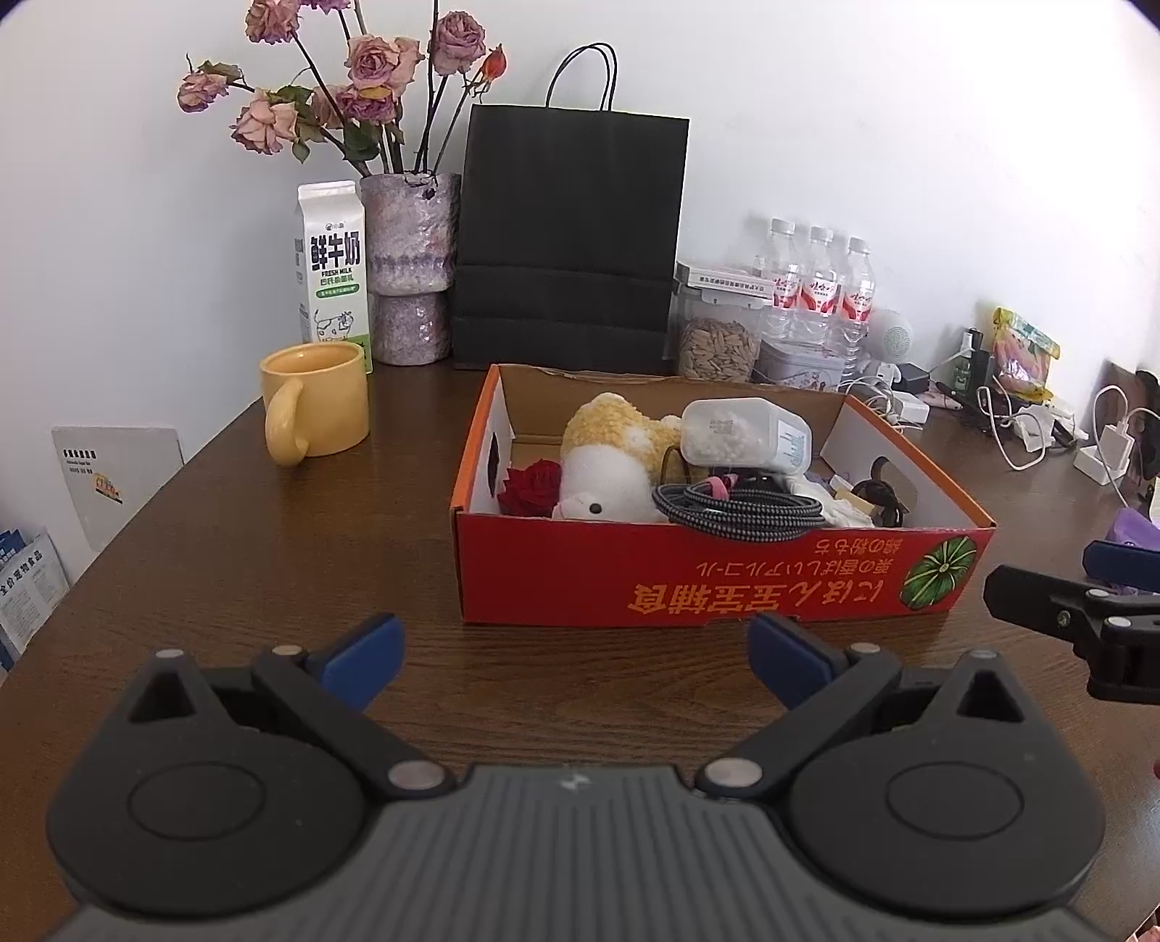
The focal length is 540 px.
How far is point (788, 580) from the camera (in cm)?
27.1
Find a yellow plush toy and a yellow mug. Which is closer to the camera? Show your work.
Yellow plush toy: at (614, 449), depth ≈ 32.4 cm
Yellow mug: at (312, 384), depth ≈ 39.2 cm
Depths: 32.4 < 39.2
Closer: yellow plush toy
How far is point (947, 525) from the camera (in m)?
0.313
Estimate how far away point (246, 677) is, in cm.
8.2
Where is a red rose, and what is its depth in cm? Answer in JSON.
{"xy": [529, 492], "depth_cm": 34.6}
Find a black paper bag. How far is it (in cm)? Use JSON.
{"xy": [570, 211], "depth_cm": 56.2}
